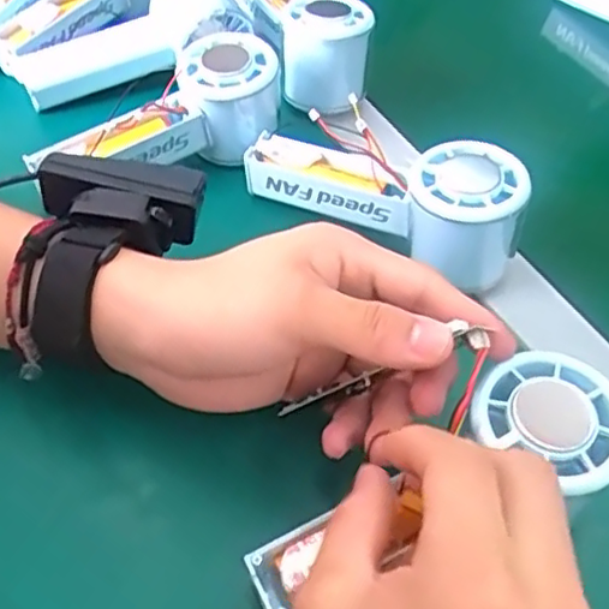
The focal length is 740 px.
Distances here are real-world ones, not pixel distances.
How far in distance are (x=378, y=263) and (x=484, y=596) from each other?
0.442 feet

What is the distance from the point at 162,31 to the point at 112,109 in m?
0.070

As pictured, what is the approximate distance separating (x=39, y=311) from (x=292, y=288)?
0.109m

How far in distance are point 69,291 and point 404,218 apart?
0.175 meters

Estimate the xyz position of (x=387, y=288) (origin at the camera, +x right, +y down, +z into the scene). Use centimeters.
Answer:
(3.3, -0.6, 29.2)

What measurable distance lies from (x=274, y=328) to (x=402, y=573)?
93 millimetres

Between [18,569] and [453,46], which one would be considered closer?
[18,569]

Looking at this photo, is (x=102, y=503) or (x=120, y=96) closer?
(x=102, y=503)

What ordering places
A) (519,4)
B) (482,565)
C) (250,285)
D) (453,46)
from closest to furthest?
(482,565)
(250,285)
(519,4)
(453,46)

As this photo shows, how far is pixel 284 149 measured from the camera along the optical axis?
403 mm

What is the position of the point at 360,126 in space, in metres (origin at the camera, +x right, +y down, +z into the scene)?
(0.029, -0.093, 0.380)

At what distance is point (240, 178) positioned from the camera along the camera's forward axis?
43.0 cm

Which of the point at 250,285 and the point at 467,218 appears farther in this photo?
the point at 467,218

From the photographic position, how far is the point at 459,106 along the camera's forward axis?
50.91 inches

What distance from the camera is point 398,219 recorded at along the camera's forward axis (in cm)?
38.3

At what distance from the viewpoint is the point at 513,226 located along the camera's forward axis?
1.196ft

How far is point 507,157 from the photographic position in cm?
36.5

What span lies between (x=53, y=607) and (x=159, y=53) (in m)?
0.333

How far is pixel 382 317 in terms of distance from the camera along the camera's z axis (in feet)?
0.880

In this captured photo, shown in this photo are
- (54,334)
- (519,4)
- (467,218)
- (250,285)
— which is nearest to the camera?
(250,285)

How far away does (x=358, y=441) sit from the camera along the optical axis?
292 millimetres

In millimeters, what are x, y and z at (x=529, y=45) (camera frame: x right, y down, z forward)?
(303, -350, 981)

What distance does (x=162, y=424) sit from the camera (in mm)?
317
